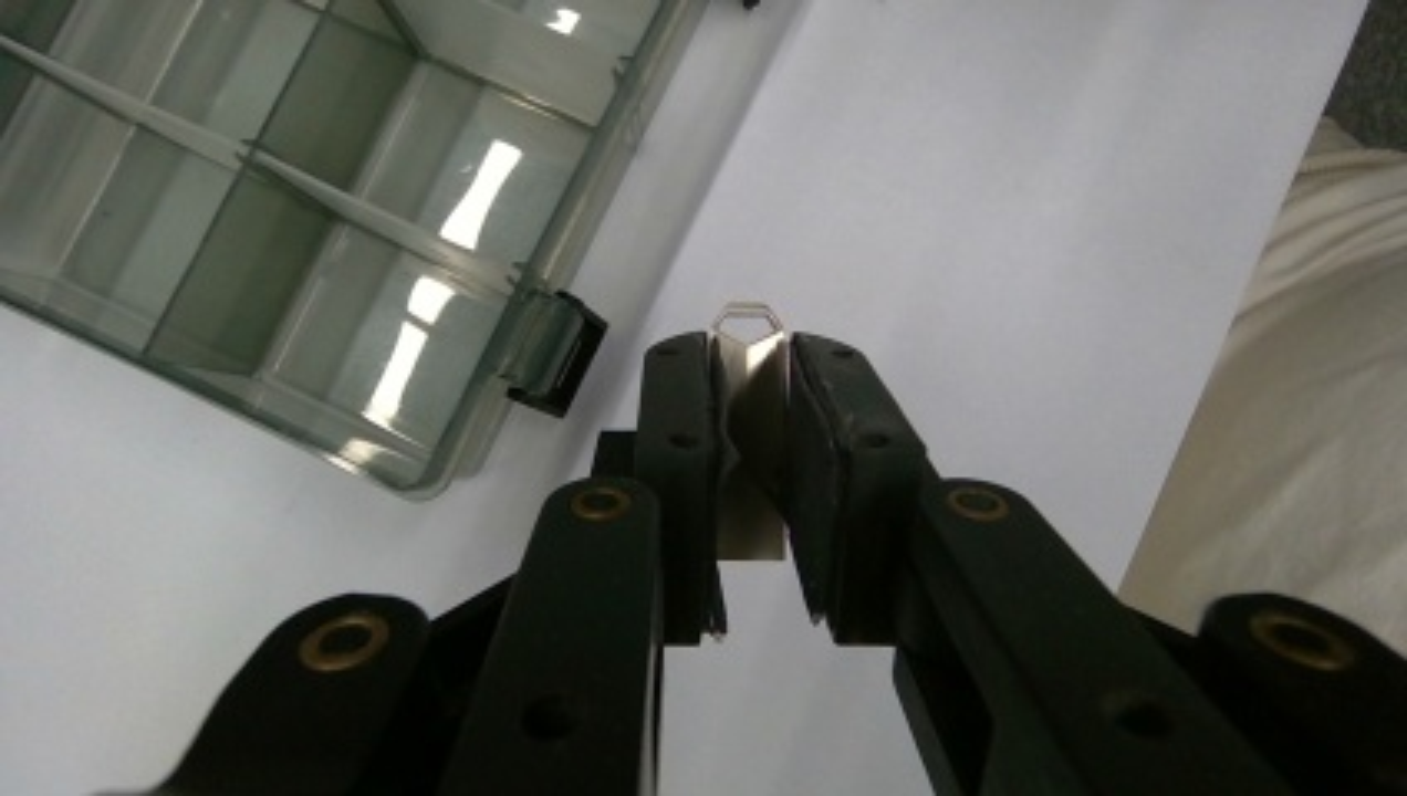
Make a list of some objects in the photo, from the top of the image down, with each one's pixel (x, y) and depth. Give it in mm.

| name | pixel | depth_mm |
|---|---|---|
| clear plastic compartment box | [353, 230] | 187 |
| beige cloth | [1289, 475] | 192 |

